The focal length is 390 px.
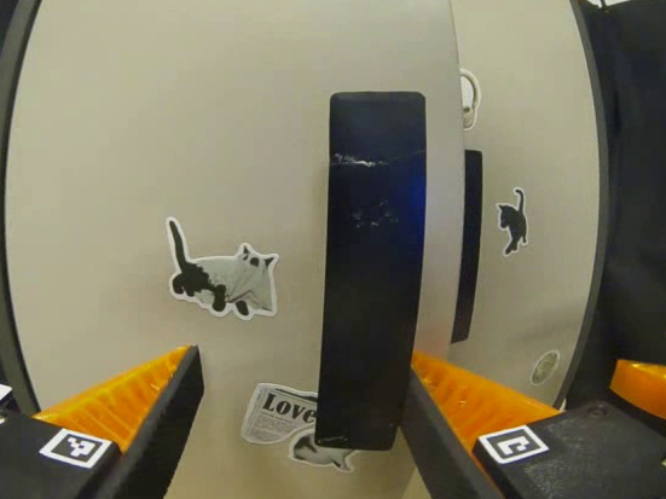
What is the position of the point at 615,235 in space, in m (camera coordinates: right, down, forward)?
(0.916, 0.001, 1.006)

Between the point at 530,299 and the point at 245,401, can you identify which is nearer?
the point at 245,401

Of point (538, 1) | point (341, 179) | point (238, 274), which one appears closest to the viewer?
point (341, 179)

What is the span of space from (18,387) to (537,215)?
0.41 meters

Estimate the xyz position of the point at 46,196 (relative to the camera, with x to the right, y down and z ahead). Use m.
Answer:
(-0.146, -0.024, 0.156)

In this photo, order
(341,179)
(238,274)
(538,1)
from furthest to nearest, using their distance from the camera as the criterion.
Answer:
(538,1)
(238,274)
(341,179)

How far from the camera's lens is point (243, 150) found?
14.4 cm

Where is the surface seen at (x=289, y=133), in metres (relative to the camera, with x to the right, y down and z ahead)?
(-0.016, -0.050, 0.141)

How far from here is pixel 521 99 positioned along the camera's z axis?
27.4 cm

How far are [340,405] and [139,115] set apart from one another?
15.9 centimetres

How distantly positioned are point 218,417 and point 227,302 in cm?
7.0

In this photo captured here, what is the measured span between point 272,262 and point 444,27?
0.423ft

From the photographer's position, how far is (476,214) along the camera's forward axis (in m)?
0.23

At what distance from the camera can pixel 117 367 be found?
167mm

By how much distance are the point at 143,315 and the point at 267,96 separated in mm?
123

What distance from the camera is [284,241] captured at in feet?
0.48

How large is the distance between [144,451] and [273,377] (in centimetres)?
8.1

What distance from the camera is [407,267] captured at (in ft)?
0.39

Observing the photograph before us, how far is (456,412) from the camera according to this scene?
106 millimetres

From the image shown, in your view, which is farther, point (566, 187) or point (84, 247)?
point (566, 187)

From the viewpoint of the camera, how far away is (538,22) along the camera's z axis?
0.28 meters

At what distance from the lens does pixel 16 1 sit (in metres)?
0.34
